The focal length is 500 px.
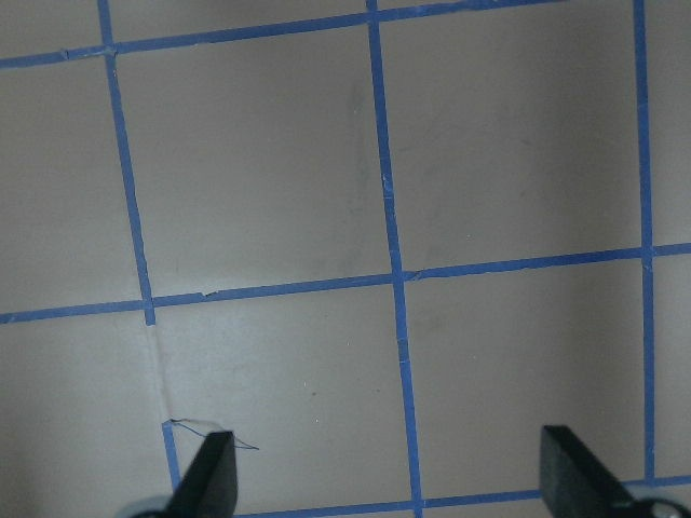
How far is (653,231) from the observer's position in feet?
1.553

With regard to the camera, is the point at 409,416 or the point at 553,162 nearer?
the point at 553,162

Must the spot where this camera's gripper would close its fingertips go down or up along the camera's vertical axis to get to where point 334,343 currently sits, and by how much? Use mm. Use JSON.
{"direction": "down", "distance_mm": 26}

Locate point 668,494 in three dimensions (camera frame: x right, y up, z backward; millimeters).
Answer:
(330, -242, -511)

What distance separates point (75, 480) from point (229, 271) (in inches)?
11.08

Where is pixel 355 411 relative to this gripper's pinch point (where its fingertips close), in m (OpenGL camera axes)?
(-0.004, -0.096, -0.346)

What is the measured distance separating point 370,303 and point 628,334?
0.831 feet

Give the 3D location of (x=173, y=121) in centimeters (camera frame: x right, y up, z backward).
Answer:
(-16.2, 12.8, -46.7)

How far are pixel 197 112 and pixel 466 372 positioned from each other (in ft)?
1.178

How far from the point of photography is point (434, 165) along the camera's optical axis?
468mm

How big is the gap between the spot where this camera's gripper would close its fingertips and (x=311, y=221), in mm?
335

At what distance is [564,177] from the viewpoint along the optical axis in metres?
0.467

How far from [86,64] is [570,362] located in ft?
1.769

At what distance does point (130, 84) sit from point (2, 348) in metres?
0.293

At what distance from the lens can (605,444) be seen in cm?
50.6

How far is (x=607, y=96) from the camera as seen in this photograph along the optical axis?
1.496ft

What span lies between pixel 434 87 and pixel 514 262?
0.591 feet

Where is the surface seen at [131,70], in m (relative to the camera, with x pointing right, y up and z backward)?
(-0.199, 0.173, -0.460)

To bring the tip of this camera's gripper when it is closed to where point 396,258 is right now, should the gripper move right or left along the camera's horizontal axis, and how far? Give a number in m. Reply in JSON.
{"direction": "right", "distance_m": 0.035}

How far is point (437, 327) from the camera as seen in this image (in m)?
0.491

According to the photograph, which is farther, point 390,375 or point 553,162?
point 390,375

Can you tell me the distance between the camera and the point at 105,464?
20.46 inches

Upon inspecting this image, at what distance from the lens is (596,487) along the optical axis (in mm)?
112

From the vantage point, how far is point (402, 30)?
1.479 ft
